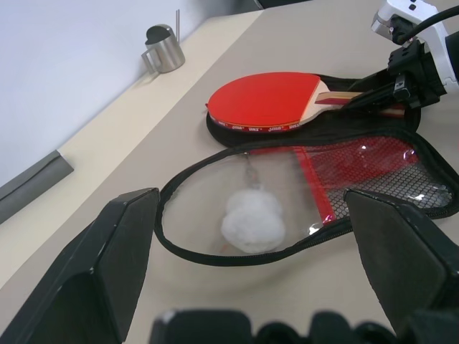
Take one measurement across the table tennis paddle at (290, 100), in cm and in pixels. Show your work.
Actual span ≈ 20.0 cm
Edge pixels: (207, 106), (352, 97)
Span in the image = √((352 - 207)² + (106 - 97)²) = 145 px
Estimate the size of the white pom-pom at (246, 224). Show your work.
Actual span ≈ 5.1 cm
Edge pixels: (228, 214), (279, 243)
Span in the image = √((279 - 228)² + (243 - 214)²) = 59 px
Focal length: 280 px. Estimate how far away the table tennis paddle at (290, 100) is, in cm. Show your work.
Depth = focal length × actual span / span in the image = 280 × 20.0 / 145 = 38.6 cm
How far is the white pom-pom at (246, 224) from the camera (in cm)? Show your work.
Depth = focal length × actual span / span in the image = 280 × 5.1 / 59 = 24.2 cm
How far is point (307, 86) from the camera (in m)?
0.380
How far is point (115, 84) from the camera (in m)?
0.654
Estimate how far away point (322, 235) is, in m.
0.209
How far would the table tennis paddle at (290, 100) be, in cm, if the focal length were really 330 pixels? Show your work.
Depth = focal length × actual span / span in the image = 330 × 20.0 / 145 = 45.5 cm
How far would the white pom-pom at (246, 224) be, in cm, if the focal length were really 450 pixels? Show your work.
Depth = focal length × actual span / span in the image = 450 × 5.1 / 59 = 38.9 cm
